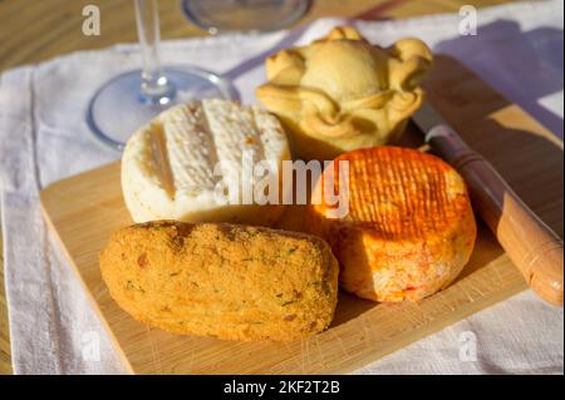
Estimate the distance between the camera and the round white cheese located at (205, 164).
48.0 centimeters

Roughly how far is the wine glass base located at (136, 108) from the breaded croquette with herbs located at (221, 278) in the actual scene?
18.6 centimeters

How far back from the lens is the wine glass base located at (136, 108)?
59.3 centimeters

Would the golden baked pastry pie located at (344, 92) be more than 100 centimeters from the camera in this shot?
no

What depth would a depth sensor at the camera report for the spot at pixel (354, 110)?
50.5 centimeters

